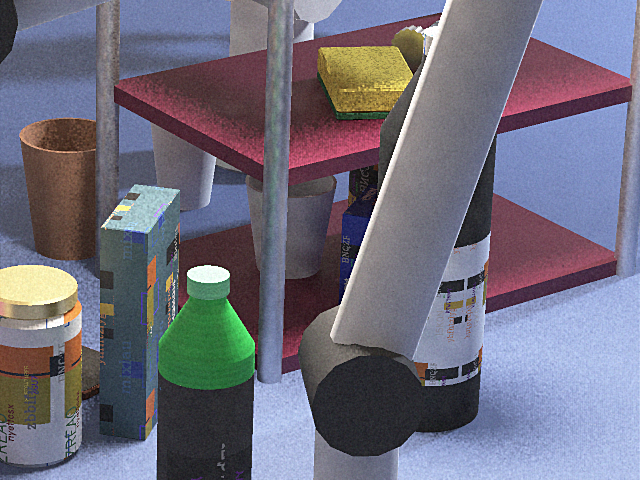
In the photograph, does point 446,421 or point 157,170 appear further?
point 157,170

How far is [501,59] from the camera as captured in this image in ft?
5.466

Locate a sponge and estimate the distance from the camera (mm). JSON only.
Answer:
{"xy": [362, 80], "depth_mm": 2161}

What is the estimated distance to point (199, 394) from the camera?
1.847m

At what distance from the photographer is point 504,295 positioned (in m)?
2.246

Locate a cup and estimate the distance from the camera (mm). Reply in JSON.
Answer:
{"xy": [61, 186], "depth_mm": 2273}

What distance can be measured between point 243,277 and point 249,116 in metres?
0.170

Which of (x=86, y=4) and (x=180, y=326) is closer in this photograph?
(x=86, y=4)

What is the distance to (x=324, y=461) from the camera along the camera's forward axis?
177.8 centimetres

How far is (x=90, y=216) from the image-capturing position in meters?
2.296

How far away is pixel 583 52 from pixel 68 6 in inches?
52.94

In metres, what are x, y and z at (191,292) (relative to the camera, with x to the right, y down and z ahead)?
(-0.090, 0.037, 1.843)

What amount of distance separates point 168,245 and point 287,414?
0.168 m

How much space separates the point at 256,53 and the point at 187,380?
0.522 metres

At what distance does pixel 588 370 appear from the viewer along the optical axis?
214.5 cm

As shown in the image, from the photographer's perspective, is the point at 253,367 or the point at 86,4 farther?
the point at 253,367

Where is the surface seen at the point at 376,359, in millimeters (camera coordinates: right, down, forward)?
(37, 78, 1724)

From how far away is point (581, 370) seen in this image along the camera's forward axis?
2.145 metres

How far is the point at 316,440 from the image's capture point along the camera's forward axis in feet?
5.856
